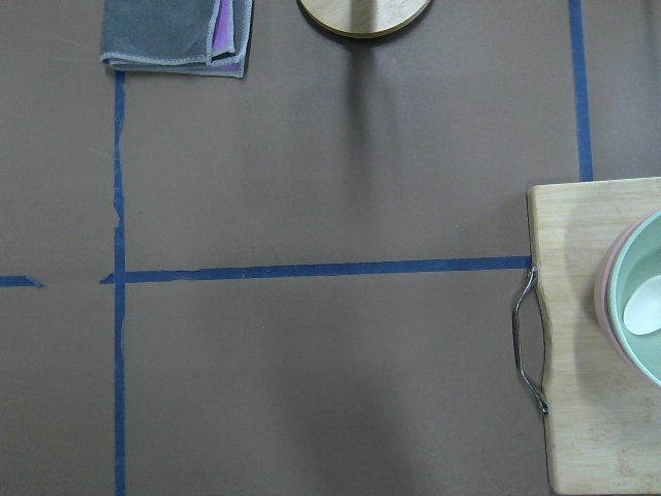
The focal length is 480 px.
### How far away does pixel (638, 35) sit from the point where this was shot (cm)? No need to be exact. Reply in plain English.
From the lens, pixel (638, 35) is about 39 centimetres away.

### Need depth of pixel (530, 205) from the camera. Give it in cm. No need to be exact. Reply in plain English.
From where the picture was taken, pixel (530, 205) is about 38 centimetres away.

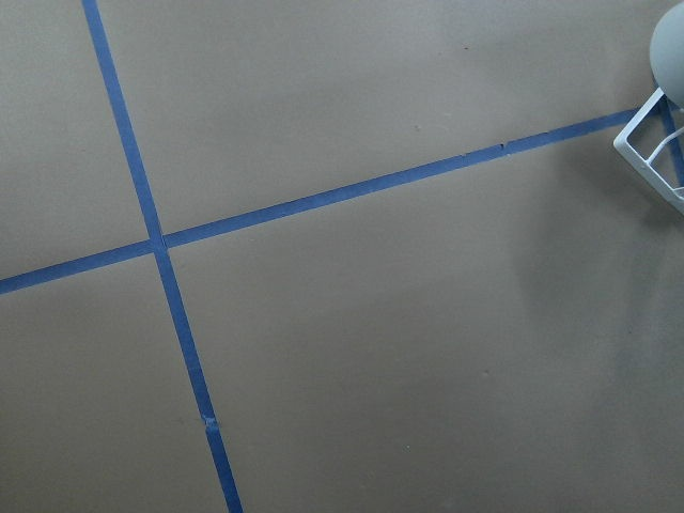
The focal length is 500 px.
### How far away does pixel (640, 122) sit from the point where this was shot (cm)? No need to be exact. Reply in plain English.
From the lens, pixel (640, 122) is about 38 centimetres away.

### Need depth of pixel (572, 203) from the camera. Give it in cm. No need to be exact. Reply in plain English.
From where the picture was taken, pixel (572, 203) is about 38 centimetres away.

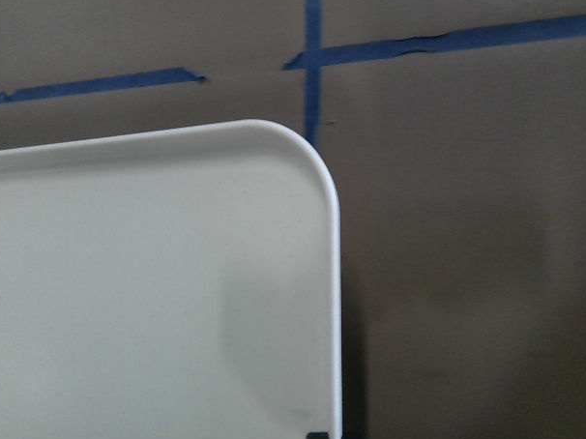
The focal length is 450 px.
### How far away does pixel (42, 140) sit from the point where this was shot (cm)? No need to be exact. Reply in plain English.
From the lens, pixel (42, 140) is about 35 centimetres away.

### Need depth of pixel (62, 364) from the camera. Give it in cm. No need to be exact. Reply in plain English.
From where the picture was taken, pixel (62, 364) is about 22 centimetres away.

